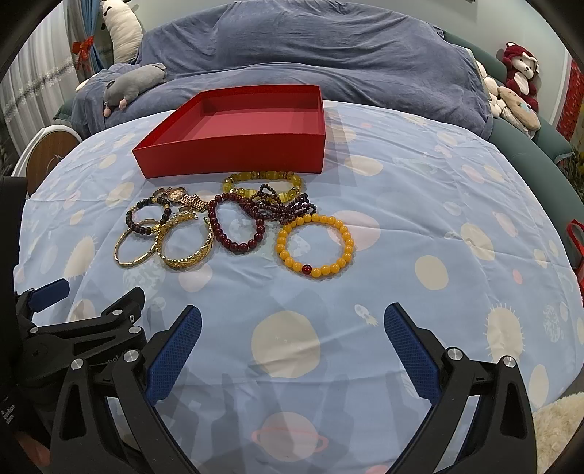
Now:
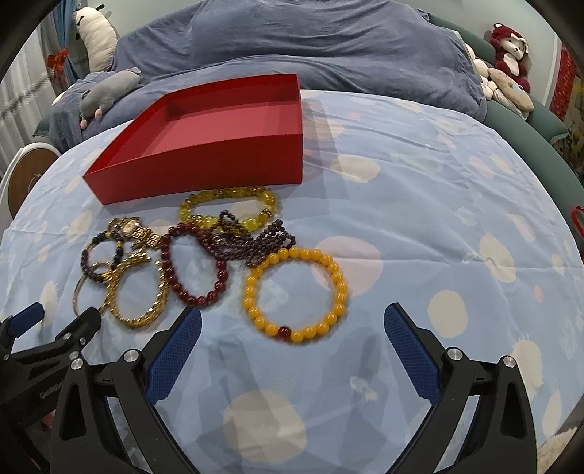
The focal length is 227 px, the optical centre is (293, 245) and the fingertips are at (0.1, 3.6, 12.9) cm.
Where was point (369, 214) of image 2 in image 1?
[372, 198]
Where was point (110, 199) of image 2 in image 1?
[153, 173]
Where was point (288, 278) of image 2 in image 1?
[310, 235]
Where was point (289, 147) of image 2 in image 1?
[313, 144]
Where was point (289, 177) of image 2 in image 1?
[311, 167]
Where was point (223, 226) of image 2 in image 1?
[261, 196]
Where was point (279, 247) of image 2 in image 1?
[304, 213]
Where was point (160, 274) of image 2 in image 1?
[208, 227]
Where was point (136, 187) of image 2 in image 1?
[178, 165]
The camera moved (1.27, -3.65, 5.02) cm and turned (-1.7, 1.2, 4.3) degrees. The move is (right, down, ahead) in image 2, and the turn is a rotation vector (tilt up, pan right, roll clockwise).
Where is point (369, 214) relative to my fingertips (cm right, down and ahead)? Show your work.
In image 1: (372, 198)
Lens distortion: too large to triangulate
Depth by eye ~ 17.0 cm
Right of the camera ~ 6.0 cm
Down from the camera ~ -2.4 cm
From the fingertips = (right, down, depth) - fingertips = (6.0, -2.4, 17.0) - (0.1, 3.6, 12.9) = (5.9, -6.0, 4.1) cm
Would closing now pinch that exact spot? no
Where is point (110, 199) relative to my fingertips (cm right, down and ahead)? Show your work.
In image 1: (153, 173)
Lens distortion: too large to triangulate
Depth by eye ~ 19.3 cm
Right of the camera ~ -21.0 cm
Down from the camera ~ -5.2 cm
From the fingertips = (right, down, depth) - fingertips = (-21.0, -5.2, 19.3) - (0.1, 3.6, 12.9) = (-21.1, -8.8, 6.4) cm
Would closing now pinch that exact spot? no
